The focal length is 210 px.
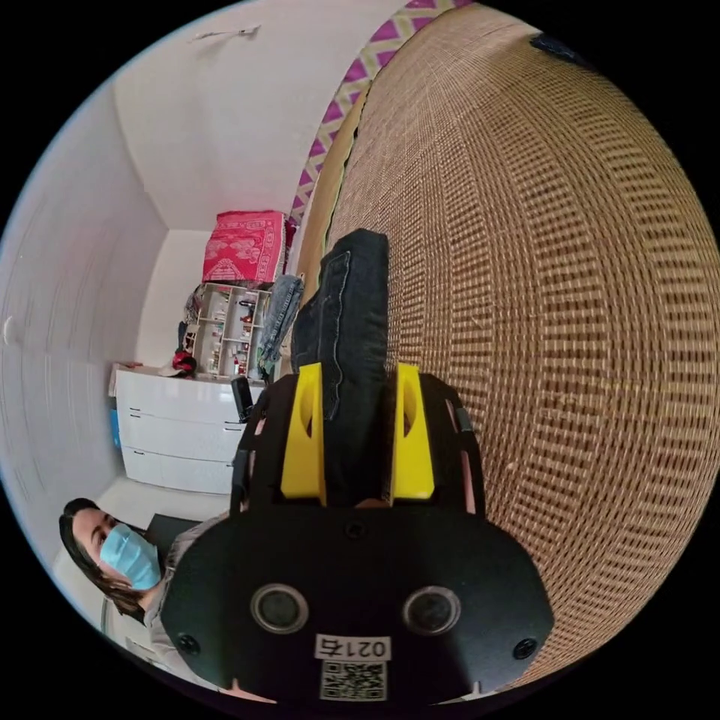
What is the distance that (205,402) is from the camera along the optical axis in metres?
2.13

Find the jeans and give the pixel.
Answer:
[353, 301]

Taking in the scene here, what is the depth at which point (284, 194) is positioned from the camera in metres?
1.89

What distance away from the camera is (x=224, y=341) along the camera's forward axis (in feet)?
8.64

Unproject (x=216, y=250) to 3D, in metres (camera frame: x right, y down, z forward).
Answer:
(-1.920, -1.544, 2.152)

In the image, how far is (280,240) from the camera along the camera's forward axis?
7.565 ft

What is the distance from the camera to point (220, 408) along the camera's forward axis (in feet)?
7.29

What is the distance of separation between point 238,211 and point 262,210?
362 mm

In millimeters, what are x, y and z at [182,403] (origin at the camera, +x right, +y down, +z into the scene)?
(-2150, 415, 1989)

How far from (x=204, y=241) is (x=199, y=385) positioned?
214.3 centimetres

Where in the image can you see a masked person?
(124, 556)

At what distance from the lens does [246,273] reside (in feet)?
7.62

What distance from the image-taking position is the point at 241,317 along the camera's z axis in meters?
2.69

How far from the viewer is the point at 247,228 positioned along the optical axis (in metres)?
2.17

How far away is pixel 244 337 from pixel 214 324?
0.50 m
